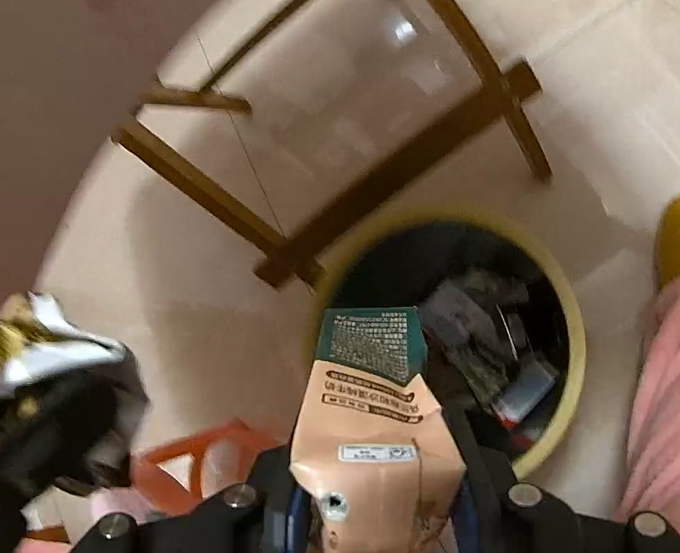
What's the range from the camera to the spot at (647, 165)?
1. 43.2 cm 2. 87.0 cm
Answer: 1. 43.2 cm
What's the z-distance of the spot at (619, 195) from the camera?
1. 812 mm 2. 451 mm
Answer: 2. 451 mm
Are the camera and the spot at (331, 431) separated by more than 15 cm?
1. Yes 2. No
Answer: 2. No
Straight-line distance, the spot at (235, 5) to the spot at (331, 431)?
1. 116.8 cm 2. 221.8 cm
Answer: 1. 116.8 cm
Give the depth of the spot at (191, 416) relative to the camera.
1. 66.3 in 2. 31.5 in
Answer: 2. 31.5 in
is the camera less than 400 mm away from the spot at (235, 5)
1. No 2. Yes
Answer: 1. No
